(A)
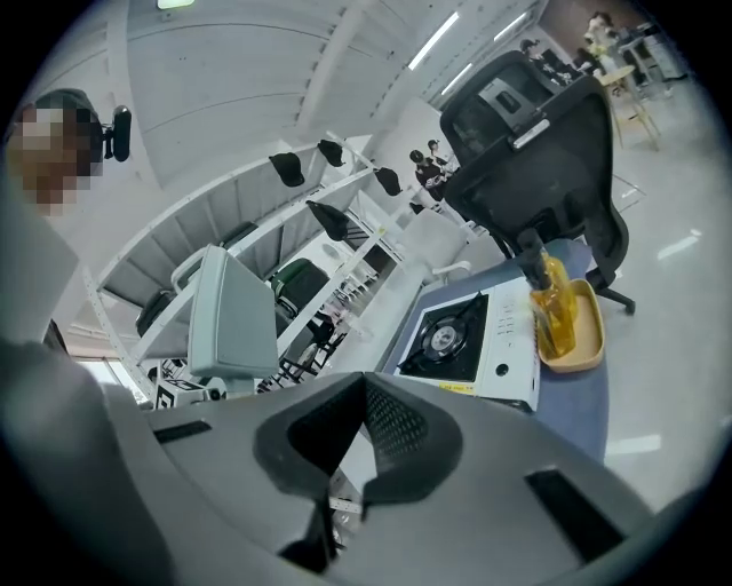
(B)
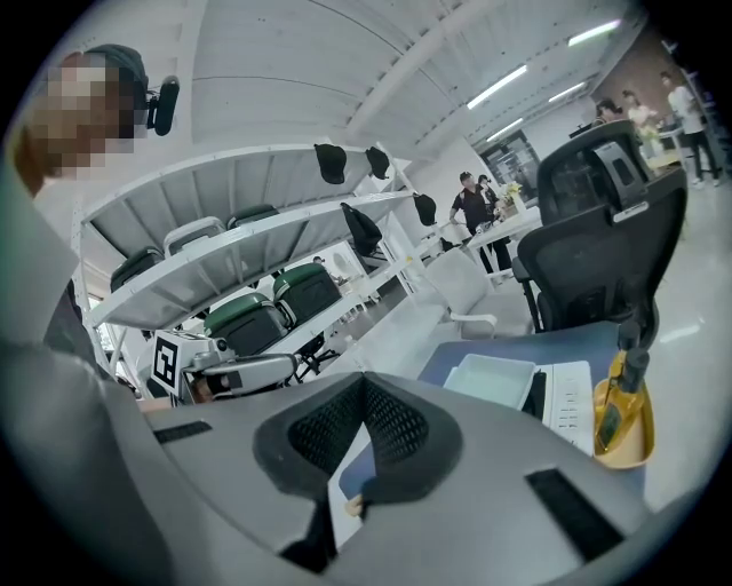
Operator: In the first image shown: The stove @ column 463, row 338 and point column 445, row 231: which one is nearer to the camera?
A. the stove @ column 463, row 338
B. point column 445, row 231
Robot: A.
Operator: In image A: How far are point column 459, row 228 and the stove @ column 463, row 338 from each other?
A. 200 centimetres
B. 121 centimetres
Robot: B.
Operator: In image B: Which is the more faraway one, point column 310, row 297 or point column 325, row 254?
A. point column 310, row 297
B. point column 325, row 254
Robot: B.
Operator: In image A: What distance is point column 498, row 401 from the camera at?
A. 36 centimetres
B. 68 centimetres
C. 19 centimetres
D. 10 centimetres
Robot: C.
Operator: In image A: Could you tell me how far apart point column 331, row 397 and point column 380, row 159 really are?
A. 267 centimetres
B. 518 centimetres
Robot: B.
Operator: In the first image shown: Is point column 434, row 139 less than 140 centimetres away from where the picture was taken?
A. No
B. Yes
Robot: A.
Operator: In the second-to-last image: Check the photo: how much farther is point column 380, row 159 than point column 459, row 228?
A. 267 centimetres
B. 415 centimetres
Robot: A.
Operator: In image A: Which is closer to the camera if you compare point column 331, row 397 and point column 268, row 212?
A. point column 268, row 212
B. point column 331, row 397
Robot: B.
